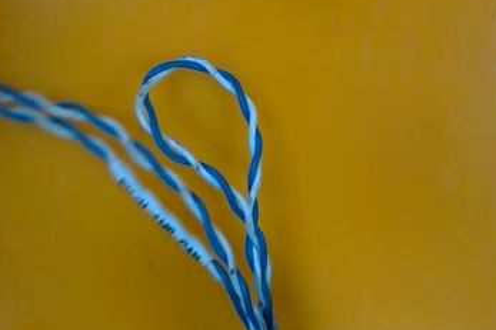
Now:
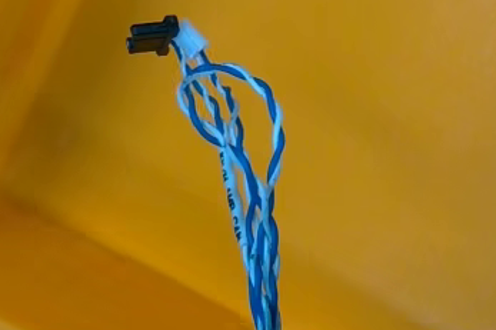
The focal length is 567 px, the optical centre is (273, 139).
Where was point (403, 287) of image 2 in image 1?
out of view
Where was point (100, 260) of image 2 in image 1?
out of view
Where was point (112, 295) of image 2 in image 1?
out of view
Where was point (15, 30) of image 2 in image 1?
out of view
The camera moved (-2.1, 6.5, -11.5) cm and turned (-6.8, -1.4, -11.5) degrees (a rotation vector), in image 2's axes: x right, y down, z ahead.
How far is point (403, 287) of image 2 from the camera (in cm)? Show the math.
Same point in image 1: out of view, so can't triangulate
Depth by eye: about 26.6 cm
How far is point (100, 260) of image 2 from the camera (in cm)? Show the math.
Same point in image 1: out of view, so can't triangulate
Depth by eye: about 26.3 cm
